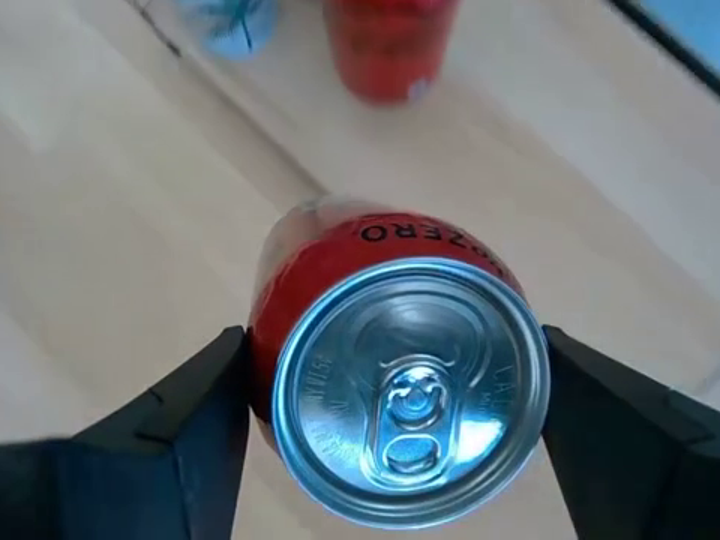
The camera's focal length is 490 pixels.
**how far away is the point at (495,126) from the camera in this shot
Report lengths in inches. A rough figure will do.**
About 12 in.

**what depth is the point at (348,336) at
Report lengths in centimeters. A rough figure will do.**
About 8 cm.

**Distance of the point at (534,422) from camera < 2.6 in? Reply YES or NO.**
NO.

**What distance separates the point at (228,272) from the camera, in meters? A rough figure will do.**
About 0.34 m.

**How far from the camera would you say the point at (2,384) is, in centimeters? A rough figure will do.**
About 35 cm.

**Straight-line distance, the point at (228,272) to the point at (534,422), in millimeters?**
About 286 mm.

